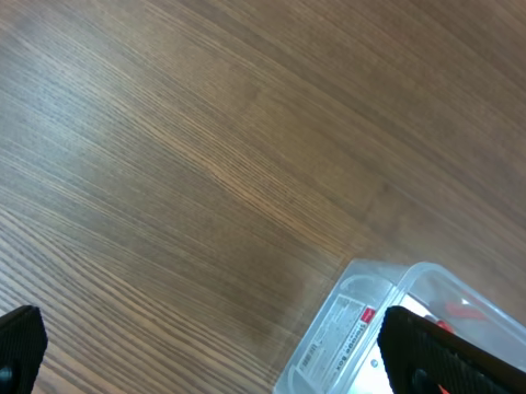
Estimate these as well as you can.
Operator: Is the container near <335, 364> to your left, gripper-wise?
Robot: no
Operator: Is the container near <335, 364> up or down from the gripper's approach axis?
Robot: Down.
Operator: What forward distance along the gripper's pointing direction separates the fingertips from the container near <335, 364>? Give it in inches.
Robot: Roughly 5 inches.
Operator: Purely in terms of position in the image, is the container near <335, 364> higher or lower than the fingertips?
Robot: Lower.
